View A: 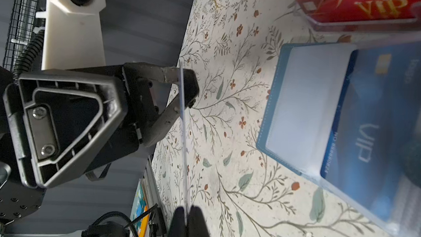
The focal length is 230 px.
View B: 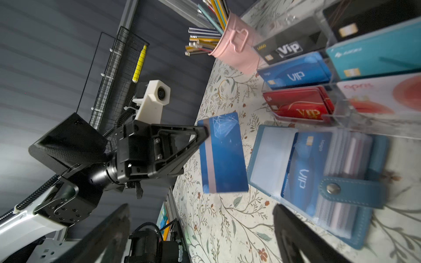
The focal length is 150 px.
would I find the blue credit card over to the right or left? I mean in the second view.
right
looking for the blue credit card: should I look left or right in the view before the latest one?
right
